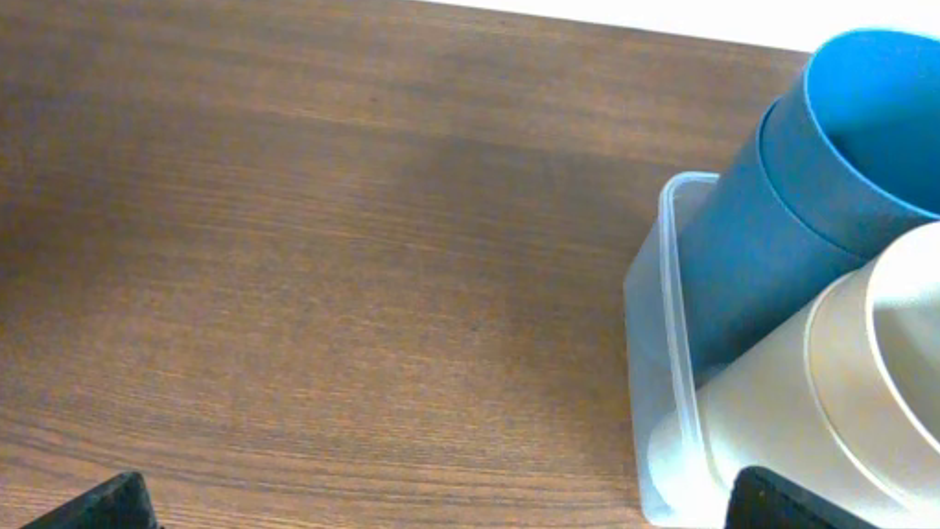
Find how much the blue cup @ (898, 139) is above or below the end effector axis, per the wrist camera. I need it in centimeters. 1.7 centimetres up
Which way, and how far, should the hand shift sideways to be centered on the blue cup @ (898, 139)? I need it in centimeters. 20.1 centimetres to the right
